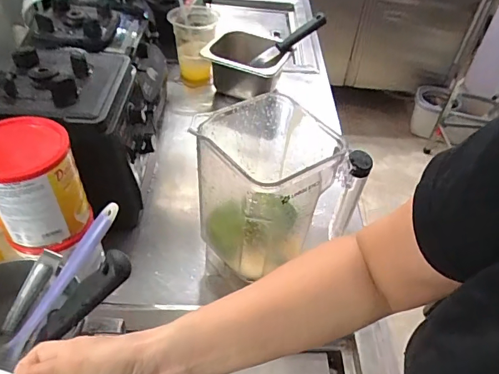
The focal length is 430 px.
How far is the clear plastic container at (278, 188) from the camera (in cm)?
54.5
